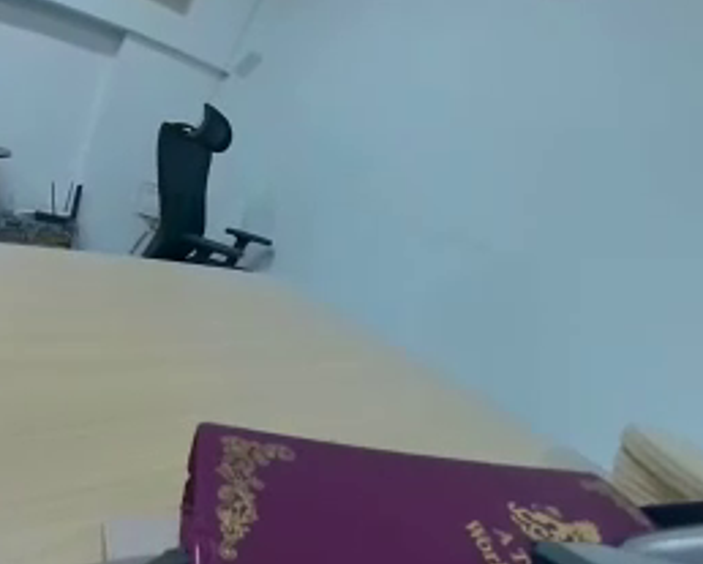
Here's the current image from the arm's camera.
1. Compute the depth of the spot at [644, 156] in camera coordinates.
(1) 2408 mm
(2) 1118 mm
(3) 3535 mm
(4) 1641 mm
2
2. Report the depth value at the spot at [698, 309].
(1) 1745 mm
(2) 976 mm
2
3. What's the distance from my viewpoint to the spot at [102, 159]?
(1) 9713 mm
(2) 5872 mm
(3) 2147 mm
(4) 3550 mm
3
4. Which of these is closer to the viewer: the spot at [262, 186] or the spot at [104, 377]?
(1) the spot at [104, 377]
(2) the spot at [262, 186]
1
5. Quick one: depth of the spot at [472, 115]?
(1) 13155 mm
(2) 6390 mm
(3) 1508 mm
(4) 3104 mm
3
